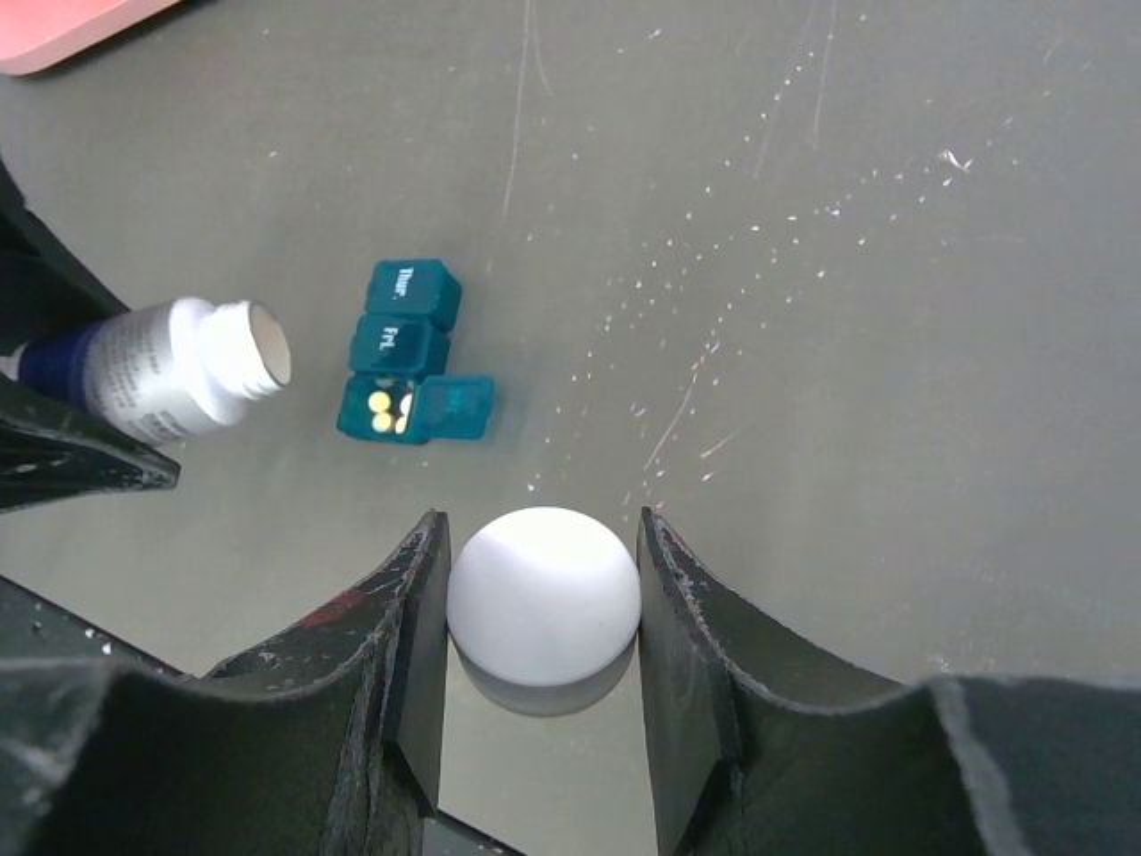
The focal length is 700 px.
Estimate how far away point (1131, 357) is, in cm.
24.4
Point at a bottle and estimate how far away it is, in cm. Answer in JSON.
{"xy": [168, 373], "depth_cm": 24.0}
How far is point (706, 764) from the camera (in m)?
0.072
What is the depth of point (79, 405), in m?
0.240
